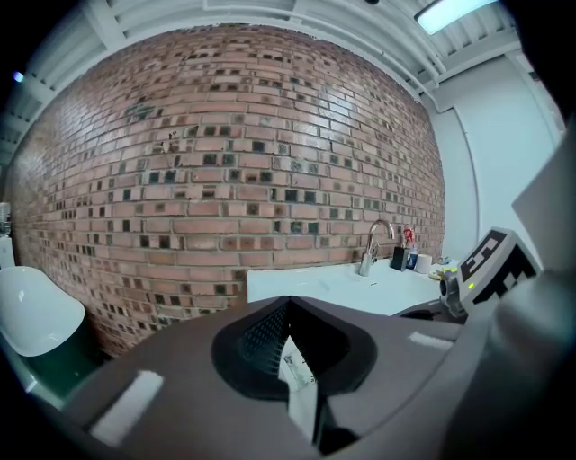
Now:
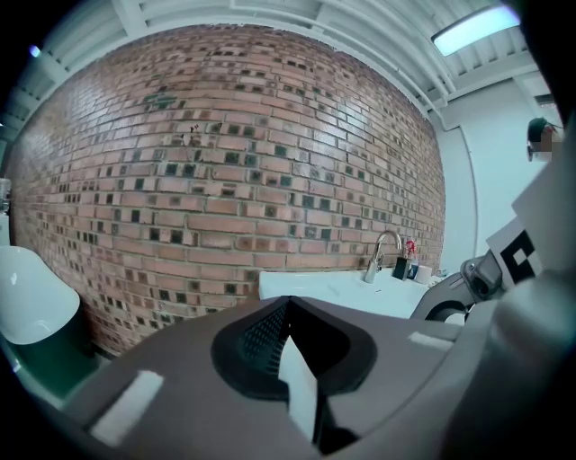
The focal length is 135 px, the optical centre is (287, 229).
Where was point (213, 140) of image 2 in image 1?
[191, 144]
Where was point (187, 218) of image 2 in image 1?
[173, 223]
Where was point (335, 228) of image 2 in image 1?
[323, 221]
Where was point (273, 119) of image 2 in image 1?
[249, 116]
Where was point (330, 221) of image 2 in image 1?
[317, 214]
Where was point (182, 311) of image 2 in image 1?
[177, 313]
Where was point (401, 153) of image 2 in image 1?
[392, 137]
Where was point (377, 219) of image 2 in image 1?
[369, 208]
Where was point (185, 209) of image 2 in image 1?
[170, 215]
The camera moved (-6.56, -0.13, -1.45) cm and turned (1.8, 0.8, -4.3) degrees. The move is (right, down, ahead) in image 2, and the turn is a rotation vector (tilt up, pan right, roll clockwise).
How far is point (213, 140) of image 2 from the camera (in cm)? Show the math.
In image 1: (191, 144)
Lens distortion: too large to triangulate
Depth by eye ≈ 41.5 cm
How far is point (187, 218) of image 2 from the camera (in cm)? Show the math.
In image 1: (173, 223)
Lens distortion: too large to triangulate
Depth by eye ≈ 41.5 cm
